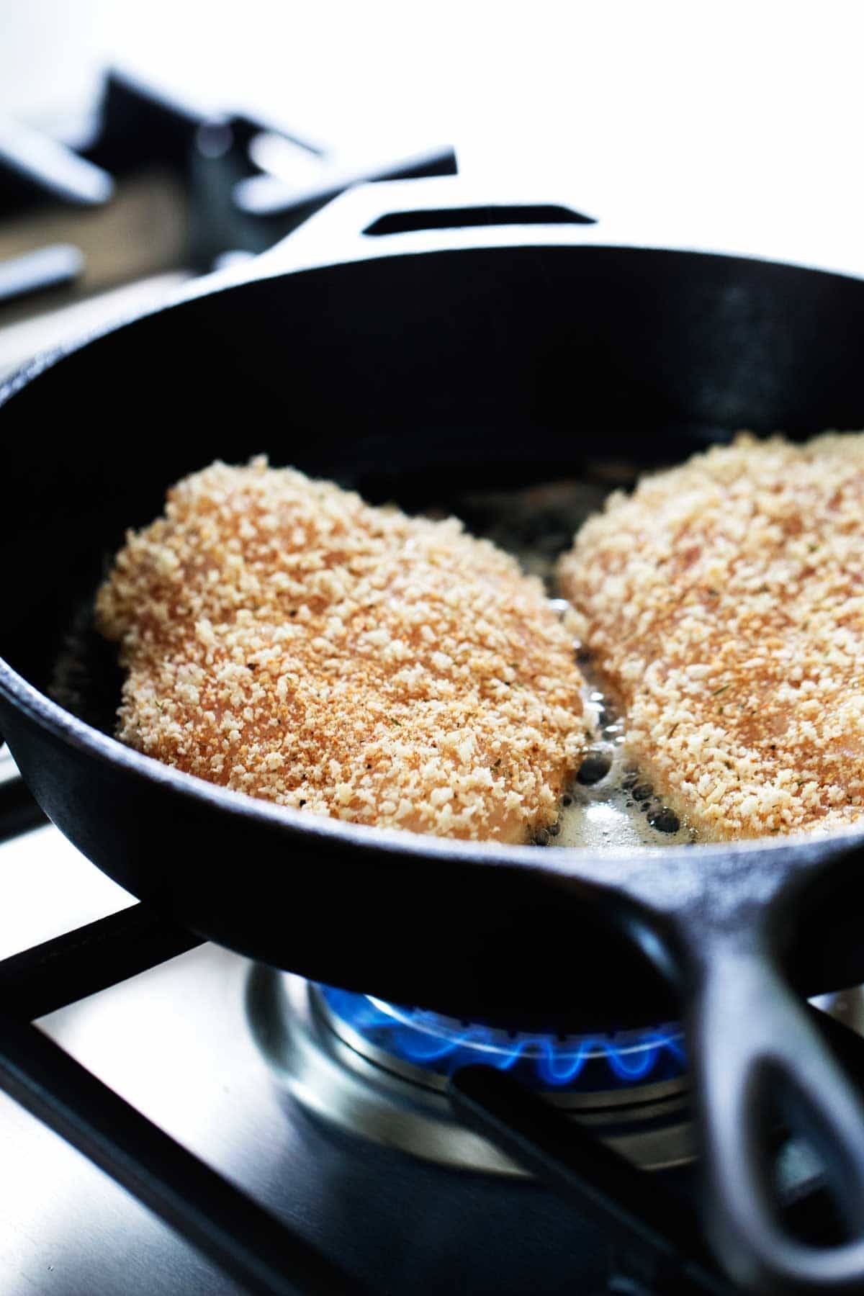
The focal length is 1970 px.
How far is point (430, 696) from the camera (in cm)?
55.3
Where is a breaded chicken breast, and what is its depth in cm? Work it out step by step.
Pixel: (342, 657)
Opposite edges: (113, 568), (579, 751)
Size in the image = √((579 − 113)² + (751 − 568)²) = 501 px
Physical size ≈ 14.4 cm
Depth = focal length × physical size ÷ size in the image = 1970 × 14.4 ÷ 501 = 56.6 cm
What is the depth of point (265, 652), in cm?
56.0
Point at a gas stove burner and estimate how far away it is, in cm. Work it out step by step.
Pixel: (426, 1047)
Opposite edges: (255, 1036), (687, 1109)
Size in the image = √((687 − 255)² + (1109 − 1036)²) = 438 px
Physical size ≈ 11.2 cm
Depth = focal length × physical size ÷ size in the image = 1970 × 11.2 ÷ 438 = 50.4 cm
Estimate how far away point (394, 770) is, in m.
0.522
